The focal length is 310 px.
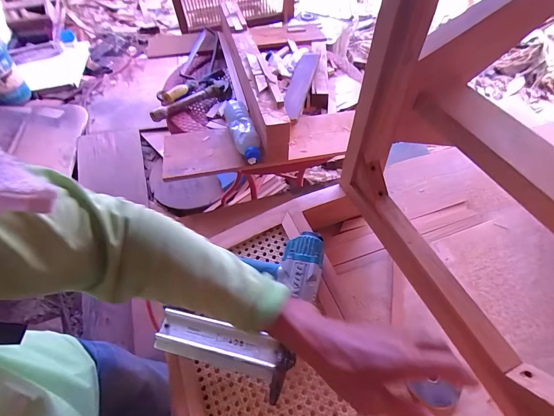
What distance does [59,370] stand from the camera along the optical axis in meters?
0.491

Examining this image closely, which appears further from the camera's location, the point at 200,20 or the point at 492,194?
the point at 200,20

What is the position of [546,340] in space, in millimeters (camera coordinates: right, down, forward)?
(473, 233, 542)

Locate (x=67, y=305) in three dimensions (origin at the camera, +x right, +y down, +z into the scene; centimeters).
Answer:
(-88.7, 41.4, 130.7)

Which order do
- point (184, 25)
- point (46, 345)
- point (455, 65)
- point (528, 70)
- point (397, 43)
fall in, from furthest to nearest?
point (528, 70)
point (184, 25)
point (46, 345)
point (455, 65)
point (397, 43)

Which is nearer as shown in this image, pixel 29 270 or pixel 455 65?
pixel 29 270

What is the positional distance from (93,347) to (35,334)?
103 millimetres

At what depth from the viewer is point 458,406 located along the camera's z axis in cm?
48.0

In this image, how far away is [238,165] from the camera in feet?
2.210

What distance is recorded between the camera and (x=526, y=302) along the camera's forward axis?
0.581 meters

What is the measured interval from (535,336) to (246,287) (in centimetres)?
55.8

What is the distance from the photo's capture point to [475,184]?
76.3 cm

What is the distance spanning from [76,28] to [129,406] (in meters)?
2.375

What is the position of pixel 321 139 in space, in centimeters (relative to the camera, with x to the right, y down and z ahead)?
(10.7, -16.4, 74.3)

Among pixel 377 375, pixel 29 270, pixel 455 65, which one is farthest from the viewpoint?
pixel 455 65

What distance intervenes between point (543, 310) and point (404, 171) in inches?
15.35

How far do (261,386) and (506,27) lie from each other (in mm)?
632

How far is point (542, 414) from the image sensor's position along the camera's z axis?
350 mm

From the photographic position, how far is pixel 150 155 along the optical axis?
1595 millimetres

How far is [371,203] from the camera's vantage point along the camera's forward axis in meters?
0.555

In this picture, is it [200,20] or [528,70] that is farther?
[528,70]

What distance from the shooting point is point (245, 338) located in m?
0.462

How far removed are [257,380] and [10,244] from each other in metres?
0.377
